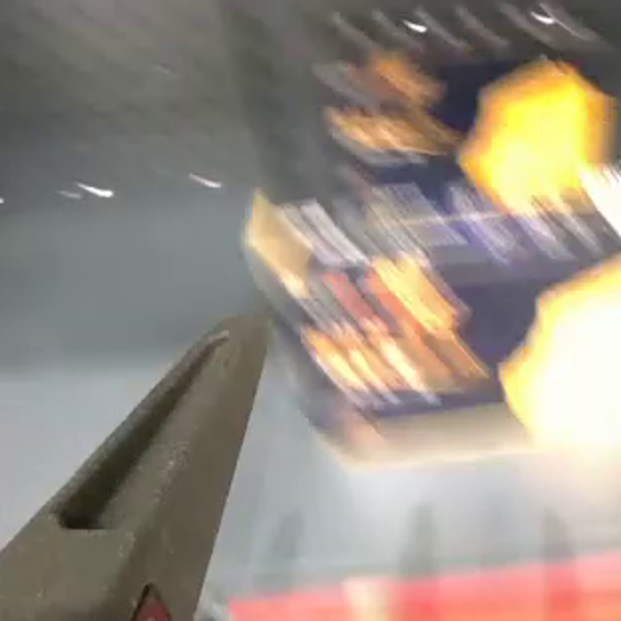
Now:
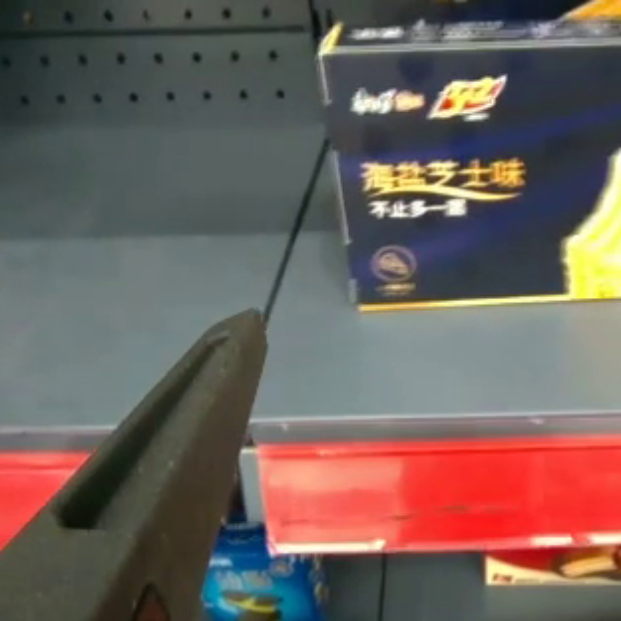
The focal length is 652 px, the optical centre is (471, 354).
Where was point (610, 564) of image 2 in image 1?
hidden
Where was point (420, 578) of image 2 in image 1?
hidden
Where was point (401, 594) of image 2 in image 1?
hidden
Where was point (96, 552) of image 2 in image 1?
on the gripper
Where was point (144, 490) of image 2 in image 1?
on the gripper
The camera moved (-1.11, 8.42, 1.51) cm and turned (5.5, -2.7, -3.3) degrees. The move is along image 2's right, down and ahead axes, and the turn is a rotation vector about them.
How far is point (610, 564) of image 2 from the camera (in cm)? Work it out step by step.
In image 1: hidden, so can't triangulate
Estimated depth ~ 61.7 cm
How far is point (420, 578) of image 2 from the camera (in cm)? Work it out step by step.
In image 1: hidden, so can't triangulate
Estimated depth ~ 62.6 cm
